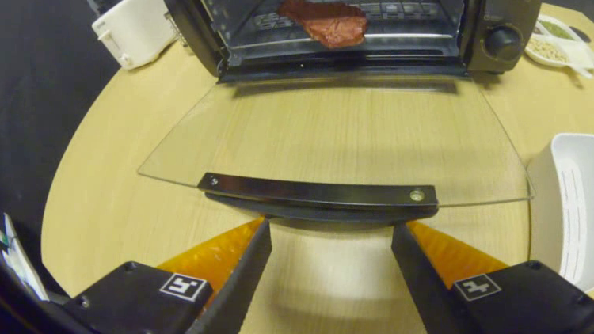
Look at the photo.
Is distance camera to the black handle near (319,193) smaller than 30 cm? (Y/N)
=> Y
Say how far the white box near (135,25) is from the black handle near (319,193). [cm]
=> 49.4
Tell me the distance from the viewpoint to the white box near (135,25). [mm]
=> 339
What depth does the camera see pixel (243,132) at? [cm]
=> 26.6
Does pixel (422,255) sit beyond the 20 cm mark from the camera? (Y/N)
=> N
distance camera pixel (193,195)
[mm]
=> 243
